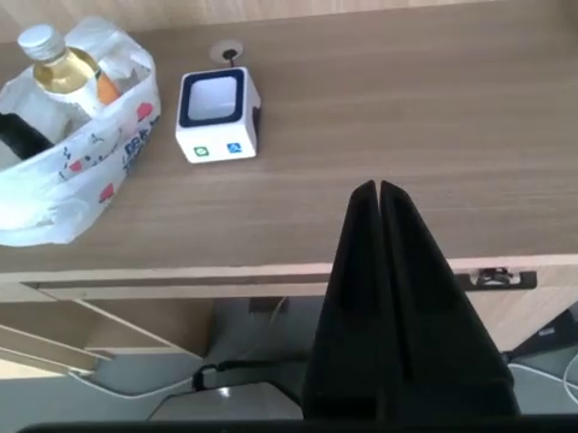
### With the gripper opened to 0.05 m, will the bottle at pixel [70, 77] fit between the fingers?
no

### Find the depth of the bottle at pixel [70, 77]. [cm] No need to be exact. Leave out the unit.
45

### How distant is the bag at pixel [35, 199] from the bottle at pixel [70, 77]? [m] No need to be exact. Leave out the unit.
0.14

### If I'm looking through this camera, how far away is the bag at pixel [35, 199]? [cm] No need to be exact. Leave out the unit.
44

